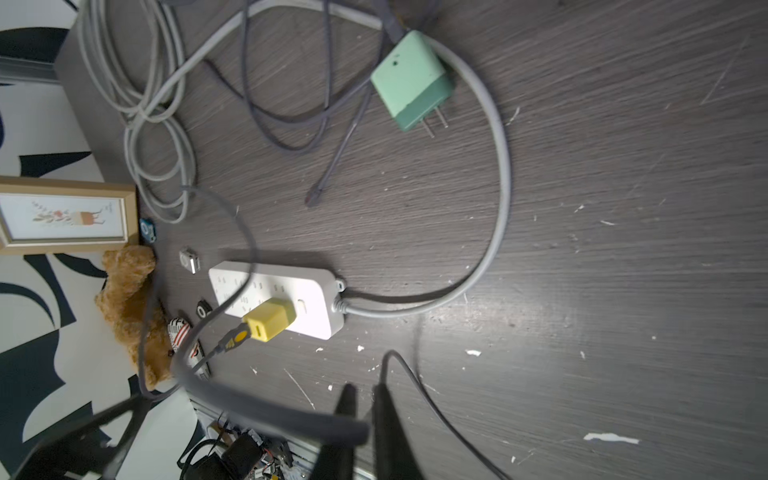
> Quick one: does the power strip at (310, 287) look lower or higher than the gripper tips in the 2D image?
Higher.
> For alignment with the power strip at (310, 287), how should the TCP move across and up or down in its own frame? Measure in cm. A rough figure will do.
7 centimetres to the left, then 9 centimetres down.
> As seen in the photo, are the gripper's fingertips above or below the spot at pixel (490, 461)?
Above.
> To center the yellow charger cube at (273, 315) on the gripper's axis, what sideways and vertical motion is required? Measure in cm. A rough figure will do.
11 centimetres to the left, then 11 centimetres down.
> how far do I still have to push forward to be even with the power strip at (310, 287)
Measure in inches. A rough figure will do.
7 inches.
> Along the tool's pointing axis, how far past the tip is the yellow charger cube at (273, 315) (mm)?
170 millimetres.
